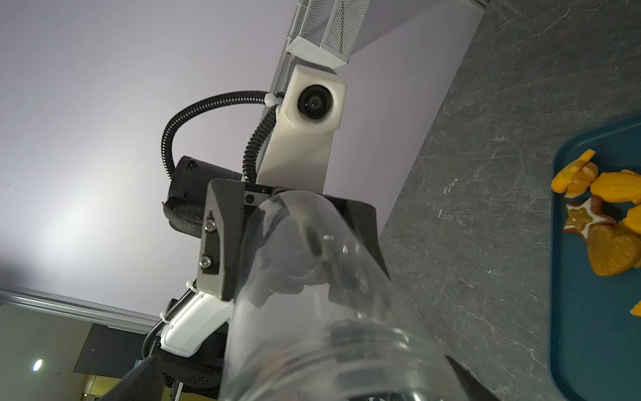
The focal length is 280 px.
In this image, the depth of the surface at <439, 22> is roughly 68cm.
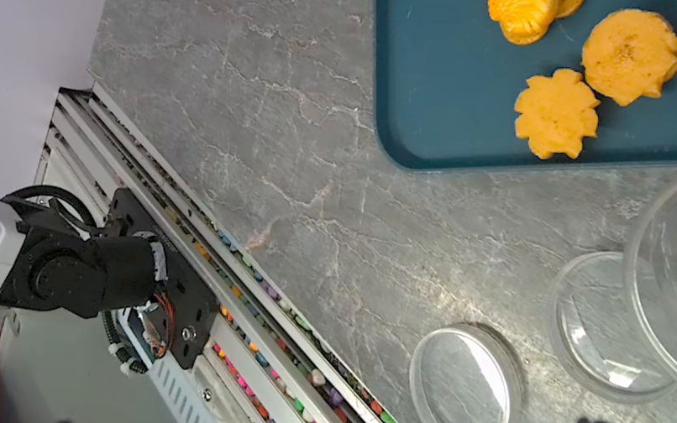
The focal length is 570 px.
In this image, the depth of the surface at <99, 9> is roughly 68cm.
